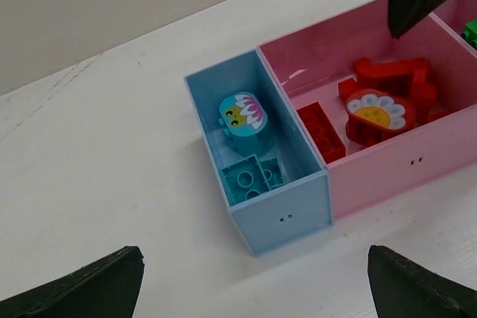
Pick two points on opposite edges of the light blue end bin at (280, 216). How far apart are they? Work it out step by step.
Real size ≈ 17.9 cm
Edges: (225, 60), (296, 238)
Size in pixels = √((296 − 225)² + (238 − 60)²) = 192 px
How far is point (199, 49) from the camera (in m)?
0.499
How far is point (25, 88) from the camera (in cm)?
53.9
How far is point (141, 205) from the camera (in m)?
0.379
